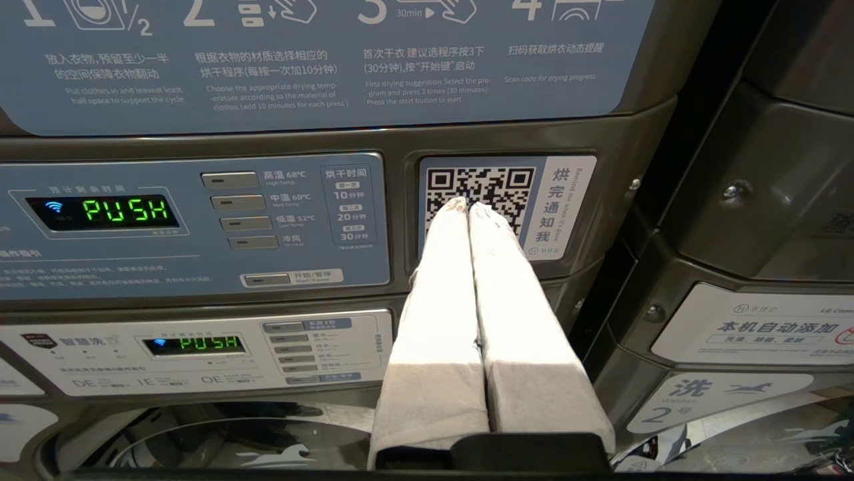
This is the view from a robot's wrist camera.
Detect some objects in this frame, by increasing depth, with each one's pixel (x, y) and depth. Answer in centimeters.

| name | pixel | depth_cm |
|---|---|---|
| grey stacked laundry machine | [215, 218] | 24.3 |
| grey stacked laundry machine | [726, 343] | 38.9 |

